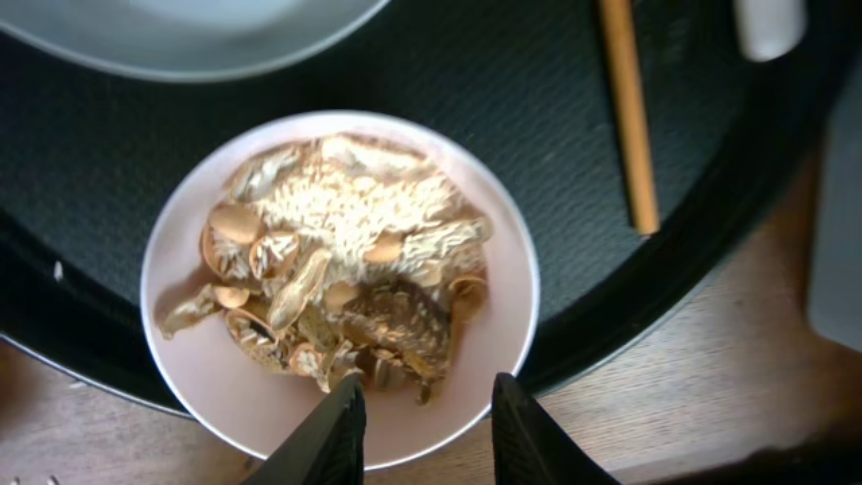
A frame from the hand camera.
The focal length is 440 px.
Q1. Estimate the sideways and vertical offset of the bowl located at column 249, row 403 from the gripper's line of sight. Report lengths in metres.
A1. left: 0.063 meters, down: 0.046 meters

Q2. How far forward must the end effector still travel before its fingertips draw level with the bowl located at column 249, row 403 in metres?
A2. around 0.042 meters

